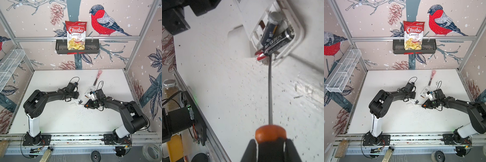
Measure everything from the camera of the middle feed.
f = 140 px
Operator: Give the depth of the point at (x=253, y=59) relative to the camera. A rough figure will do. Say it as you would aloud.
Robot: Seventeen centimetres
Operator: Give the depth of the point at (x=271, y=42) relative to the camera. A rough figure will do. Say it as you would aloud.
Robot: Twelve centimetres
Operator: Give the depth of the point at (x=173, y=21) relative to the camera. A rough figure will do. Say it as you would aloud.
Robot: Ten centimetres
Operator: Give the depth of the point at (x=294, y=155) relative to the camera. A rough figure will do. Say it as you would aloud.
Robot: Seven centimetres
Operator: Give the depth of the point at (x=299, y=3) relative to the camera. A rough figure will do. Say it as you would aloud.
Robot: Ten centimetres
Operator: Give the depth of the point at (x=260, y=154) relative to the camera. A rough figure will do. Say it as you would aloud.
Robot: Eight centimetres
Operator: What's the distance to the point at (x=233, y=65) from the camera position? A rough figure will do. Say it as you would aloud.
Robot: Twenty-two centimetres
